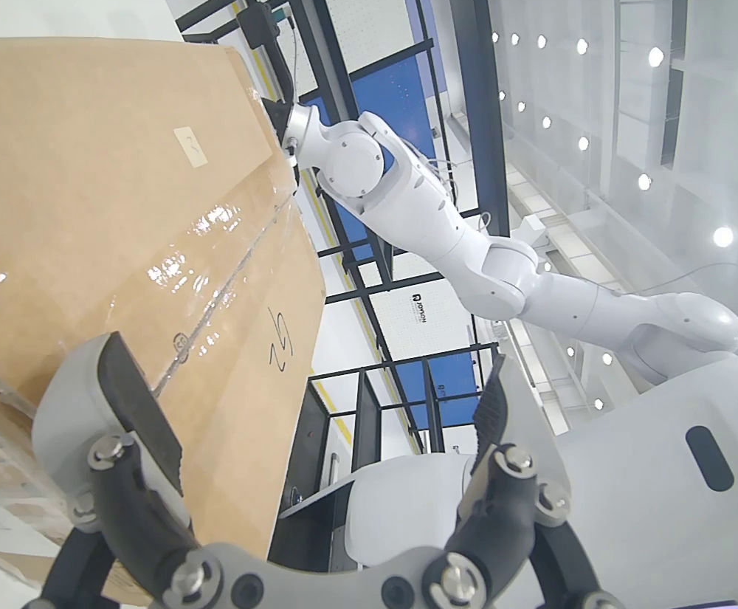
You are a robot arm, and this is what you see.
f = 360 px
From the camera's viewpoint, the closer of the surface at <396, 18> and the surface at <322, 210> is the surface at <396, 18>.
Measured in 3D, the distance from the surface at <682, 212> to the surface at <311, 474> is four hundred forty-one centimetres.
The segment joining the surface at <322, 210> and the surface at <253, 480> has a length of three hundred twenty-seven centimetres.
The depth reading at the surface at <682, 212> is three hundred eighty-four centimetres.
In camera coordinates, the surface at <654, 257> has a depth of three hundred ninety-six centimetres.
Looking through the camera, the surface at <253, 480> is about seventeen centimetres away.
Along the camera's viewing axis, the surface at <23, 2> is twenty-six centimetres out.
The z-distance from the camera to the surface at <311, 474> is one hundred seventy-four centimetres.
